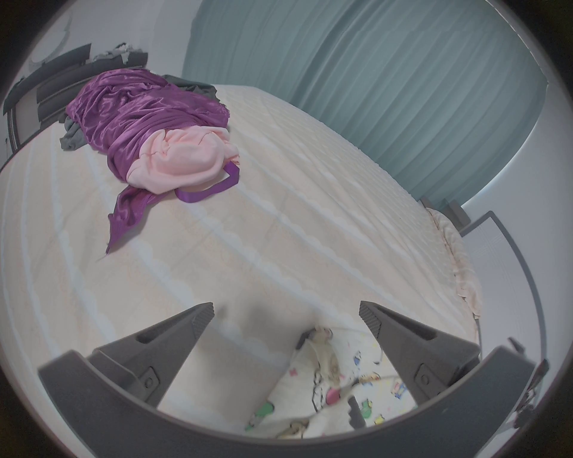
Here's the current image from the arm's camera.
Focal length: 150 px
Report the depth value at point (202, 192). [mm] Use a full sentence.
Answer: The estimated depth of point (202, 192) from the camera is 177 millimetres.
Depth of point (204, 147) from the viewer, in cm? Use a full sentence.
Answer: In camera coordinates, point (204, 147) has a depth of 17.4 centimetres.
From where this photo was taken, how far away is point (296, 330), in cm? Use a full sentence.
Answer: The depth of point (296, 330) is 14.0 centimetres.
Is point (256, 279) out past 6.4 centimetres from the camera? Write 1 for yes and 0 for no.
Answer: 1
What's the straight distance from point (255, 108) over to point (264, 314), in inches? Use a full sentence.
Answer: A straight line from point (255, 108) to point (264, 314) would be 25.7 inches long.
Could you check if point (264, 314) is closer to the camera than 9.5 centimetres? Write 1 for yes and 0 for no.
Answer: 0
